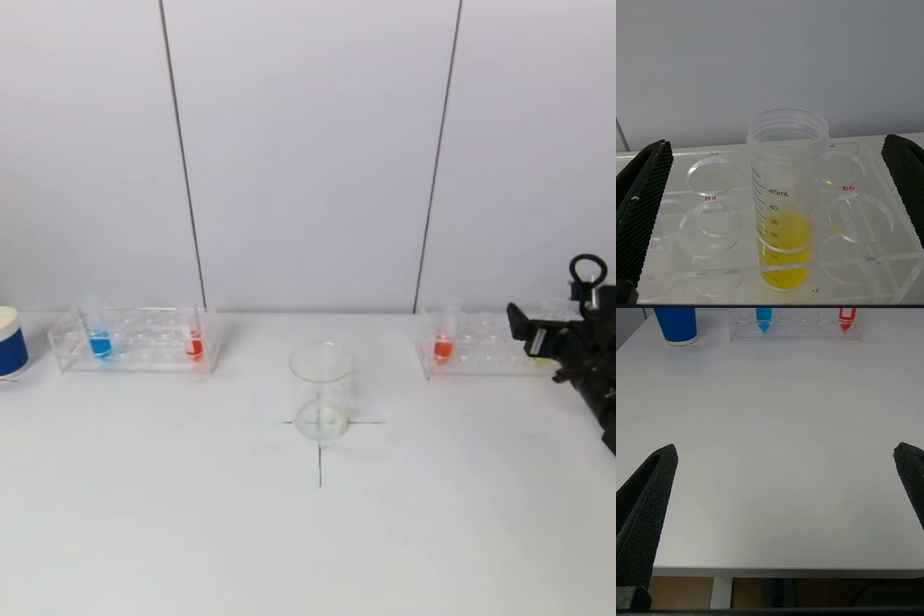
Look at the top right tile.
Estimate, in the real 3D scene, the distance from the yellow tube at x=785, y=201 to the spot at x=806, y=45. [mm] 191 millimetres
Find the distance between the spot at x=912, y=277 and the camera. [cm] 18.3 centimetres
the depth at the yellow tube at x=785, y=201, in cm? 10.6 centimetres
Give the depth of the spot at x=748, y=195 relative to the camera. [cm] 22.7 centimetres
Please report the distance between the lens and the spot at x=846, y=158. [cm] 27.8 centimetres
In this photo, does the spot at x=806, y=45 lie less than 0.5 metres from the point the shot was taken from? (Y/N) Y
